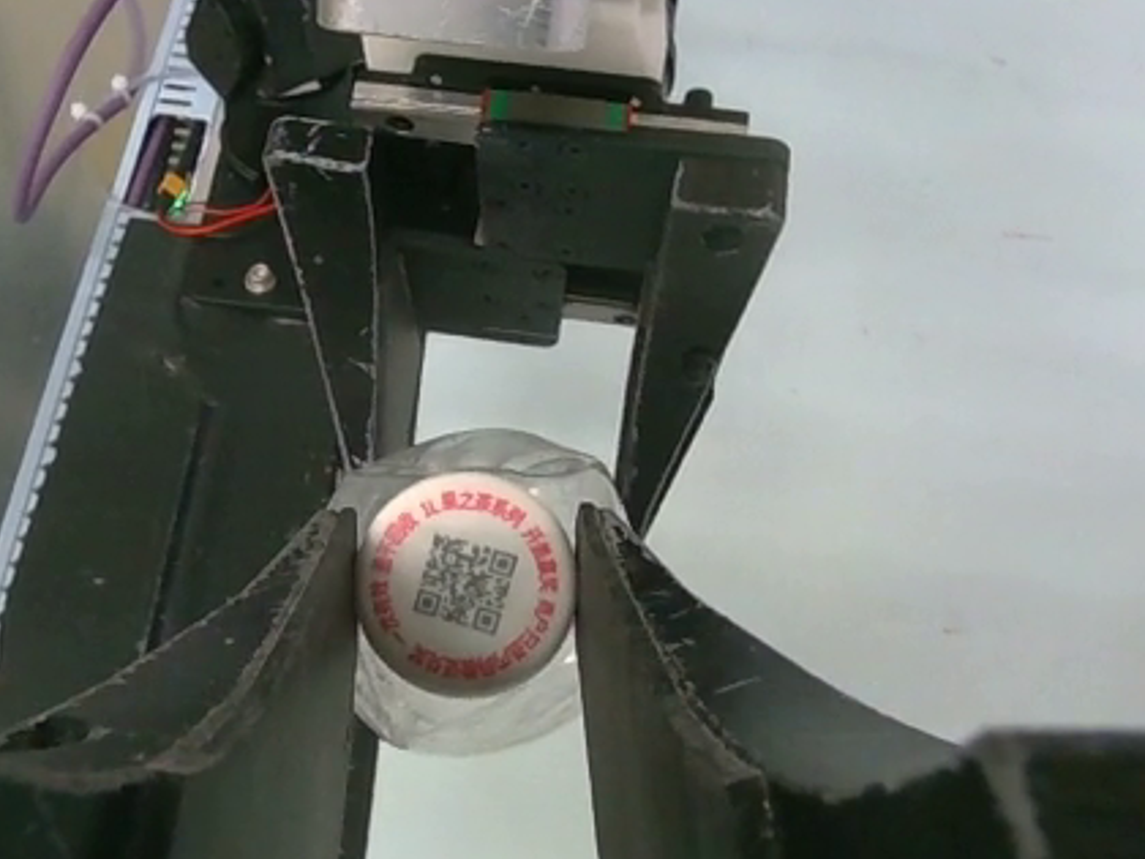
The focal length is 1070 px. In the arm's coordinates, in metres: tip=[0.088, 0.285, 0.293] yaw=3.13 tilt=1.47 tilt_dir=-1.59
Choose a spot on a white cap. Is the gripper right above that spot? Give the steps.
White cap: at (464, 584)
Going straight down, the gripper lands at: (466, 527)
Gap right in the picture ≈ -0.001 m
Gap up in the picture ≈ -0.013 m
Picture right, in the arm's axes = (cos(yaw), sin(yaw)) = (cos(3.13), sin(3.13)) = (-1.000, 0.012)
Picture up, in the arm's axes = (-sin(yaw), cos(yaw)) = (-0.012, -1.000)
Move = gap right × picture right + gap up × picture up = -0.001 × (-1.000, 0.012) + (-0.013) × (-0.012, -1.000) = (0.001, 0.013) m
Target = tip + move = (0.088, 0.285) + (0.001, 0.013) = (0.089, 0.298) m
Length of the move = √(0.001² + 0.013²) = 0.013 m
Lined up (within 0.02 m)? 0.013 < 0.02, so yes
